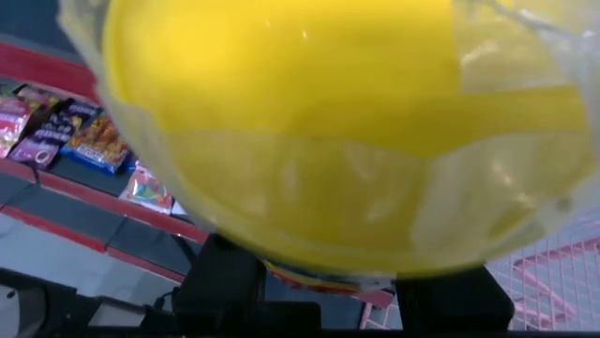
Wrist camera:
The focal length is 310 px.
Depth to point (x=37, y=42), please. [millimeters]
Maybe 348 mm.
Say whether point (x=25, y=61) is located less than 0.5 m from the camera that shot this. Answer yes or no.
Yes
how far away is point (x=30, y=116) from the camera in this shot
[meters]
Point (x=30, y=116) sits about 0.79 m away.
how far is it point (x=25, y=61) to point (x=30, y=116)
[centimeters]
It's about 57 cm.
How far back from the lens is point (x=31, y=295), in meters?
Looks like 0.33 m.
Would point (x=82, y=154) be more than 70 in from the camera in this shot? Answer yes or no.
No
